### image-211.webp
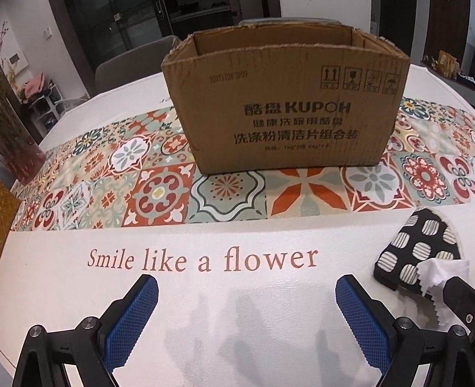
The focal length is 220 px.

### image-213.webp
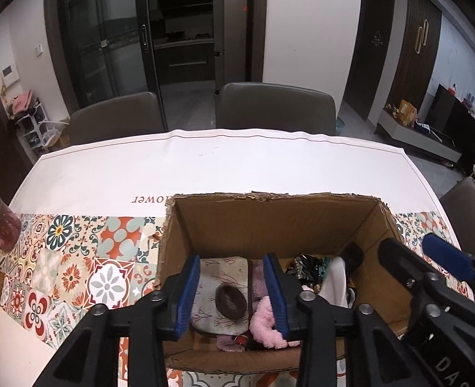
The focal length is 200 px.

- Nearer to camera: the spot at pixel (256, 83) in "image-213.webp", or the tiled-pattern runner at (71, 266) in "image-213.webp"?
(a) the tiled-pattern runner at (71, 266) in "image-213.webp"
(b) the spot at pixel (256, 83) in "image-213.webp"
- (a)
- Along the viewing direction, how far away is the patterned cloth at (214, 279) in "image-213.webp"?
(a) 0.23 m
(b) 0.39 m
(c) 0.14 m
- (a)
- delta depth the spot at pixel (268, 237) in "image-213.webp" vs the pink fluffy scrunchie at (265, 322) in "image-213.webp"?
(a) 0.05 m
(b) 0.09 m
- (a)
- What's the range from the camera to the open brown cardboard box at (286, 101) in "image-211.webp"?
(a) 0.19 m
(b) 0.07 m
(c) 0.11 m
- (a)
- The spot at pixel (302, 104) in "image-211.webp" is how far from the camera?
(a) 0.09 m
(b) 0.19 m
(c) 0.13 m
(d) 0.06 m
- (b)
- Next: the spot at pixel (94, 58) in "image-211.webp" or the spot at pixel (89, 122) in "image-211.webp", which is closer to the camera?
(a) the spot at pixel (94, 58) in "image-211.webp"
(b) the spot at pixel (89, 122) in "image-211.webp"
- (b)
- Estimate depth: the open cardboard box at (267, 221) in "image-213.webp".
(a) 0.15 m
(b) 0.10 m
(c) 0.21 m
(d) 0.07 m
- (c)
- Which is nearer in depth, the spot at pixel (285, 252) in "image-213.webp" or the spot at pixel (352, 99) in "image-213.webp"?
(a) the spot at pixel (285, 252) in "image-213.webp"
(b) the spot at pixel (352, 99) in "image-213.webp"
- (a)
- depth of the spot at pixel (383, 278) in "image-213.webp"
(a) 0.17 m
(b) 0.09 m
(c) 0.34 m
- (a)
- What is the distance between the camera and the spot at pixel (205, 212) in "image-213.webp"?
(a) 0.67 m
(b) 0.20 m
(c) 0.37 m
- (b)
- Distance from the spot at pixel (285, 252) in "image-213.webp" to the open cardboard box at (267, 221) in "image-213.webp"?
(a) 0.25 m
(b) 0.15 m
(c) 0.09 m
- (c)
